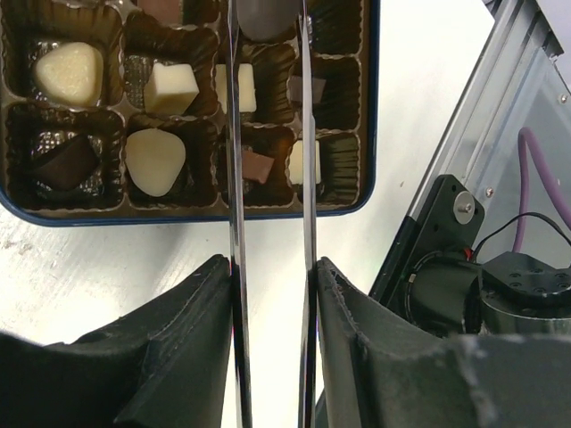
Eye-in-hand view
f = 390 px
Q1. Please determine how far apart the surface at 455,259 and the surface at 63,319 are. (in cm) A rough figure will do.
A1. Just about 28 cm.

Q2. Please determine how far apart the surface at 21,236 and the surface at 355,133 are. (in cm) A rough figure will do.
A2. Just about 19 cm.

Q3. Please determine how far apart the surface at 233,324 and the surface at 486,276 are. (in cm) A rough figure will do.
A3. Just about 19 cm.

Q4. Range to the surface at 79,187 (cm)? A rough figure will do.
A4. 19 cm from the camera.

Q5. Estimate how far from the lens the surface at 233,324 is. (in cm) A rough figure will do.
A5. About 13 cm.

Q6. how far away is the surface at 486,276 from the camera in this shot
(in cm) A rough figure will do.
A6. Around 25 cm.

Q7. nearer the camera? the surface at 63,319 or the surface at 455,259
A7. The surface at 63,319 is closer.

